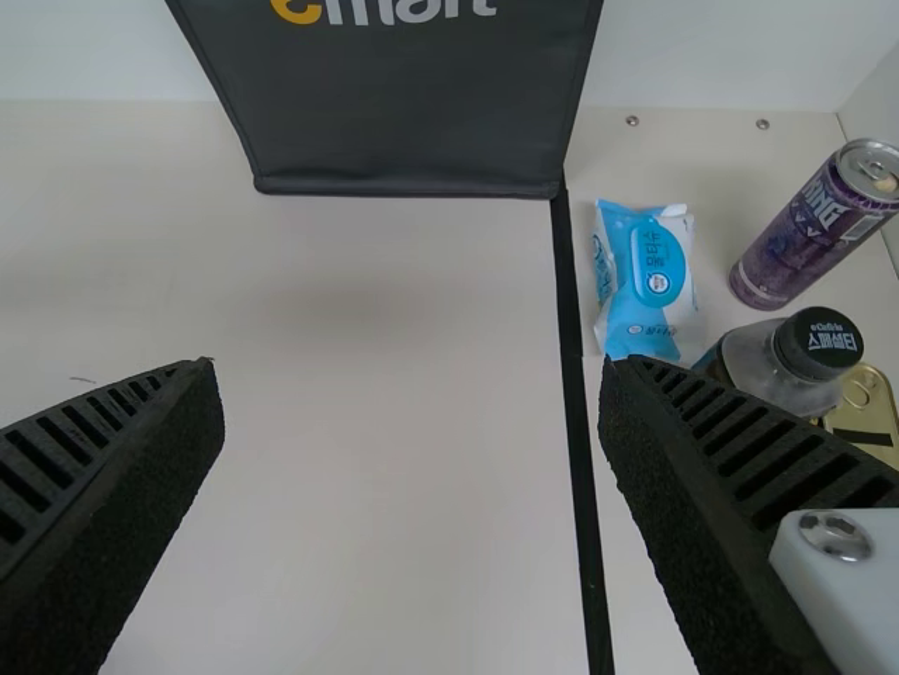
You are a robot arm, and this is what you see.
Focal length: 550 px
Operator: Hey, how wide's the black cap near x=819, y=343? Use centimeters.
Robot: Maybe 4.0 centimeters.
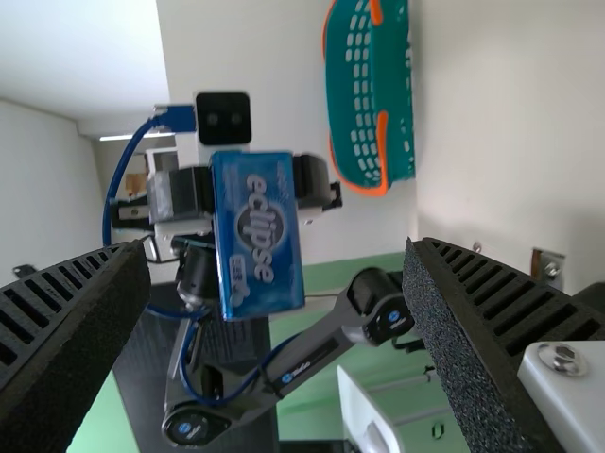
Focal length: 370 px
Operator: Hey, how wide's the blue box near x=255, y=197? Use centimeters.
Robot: Maybe 3.8 centimeters.
